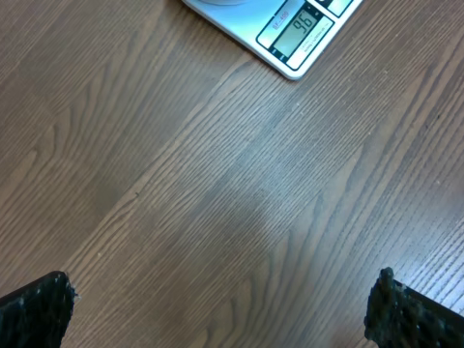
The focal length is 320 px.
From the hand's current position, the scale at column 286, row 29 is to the right.
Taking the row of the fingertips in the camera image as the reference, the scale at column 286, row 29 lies above it.
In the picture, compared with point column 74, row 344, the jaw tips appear higher.
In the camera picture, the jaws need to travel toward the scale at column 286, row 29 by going up.
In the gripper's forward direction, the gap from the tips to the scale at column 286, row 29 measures 0.292m.
